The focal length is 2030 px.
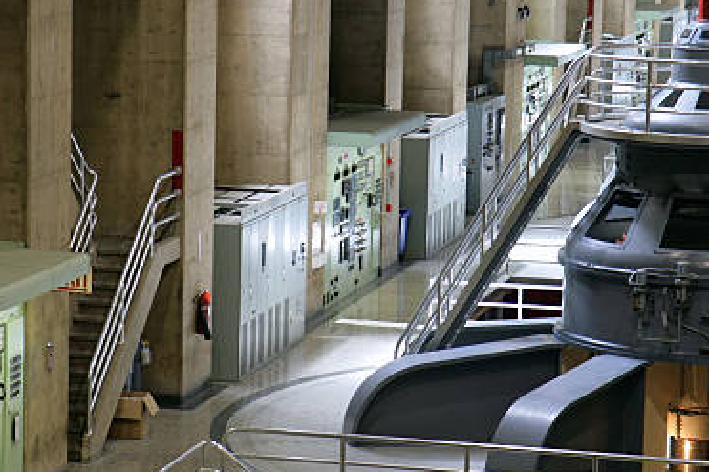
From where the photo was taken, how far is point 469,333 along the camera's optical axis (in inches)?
929

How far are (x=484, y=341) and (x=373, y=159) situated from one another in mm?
8156

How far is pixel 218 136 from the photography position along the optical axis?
26170 millimetres

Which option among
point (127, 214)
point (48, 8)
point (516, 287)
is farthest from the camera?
point (516, 287)

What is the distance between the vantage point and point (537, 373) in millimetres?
21107

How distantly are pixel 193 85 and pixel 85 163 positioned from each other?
5.08 ft

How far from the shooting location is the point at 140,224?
21742 millimetres

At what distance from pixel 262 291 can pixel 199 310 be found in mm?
1925

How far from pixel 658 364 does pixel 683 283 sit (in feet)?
3.32

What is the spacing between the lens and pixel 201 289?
23366 mm

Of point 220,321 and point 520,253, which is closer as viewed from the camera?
point 220,321

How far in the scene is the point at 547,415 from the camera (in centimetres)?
1872

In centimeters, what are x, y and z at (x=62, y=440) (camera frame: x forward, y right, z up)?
(1970, -285, -199)

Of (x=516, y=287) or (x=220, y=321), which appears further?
(x=516, y=287)

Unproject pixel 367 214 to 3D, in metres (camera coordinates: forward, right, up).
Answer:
(30.94, 0.20, 0.32)

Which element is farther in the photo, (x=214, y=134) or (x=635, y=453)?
(x=214, y=134)

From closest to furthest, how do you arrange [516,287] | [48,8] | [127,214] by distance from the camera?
1. [48,8]
2. [127,214]
3. [516,287]

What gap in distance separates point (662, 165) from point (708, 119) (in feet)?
2.08

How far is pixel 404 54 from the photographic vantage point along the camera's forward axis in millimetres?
34281

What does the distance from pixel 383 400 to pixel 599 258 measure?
8.49 ft

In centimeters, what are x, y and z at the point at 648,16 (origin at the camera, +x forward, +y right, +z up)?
(5107, 733, 548)

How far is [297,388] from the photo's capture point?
23.2 m

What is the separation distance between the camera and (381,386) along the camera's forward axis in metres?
20.3
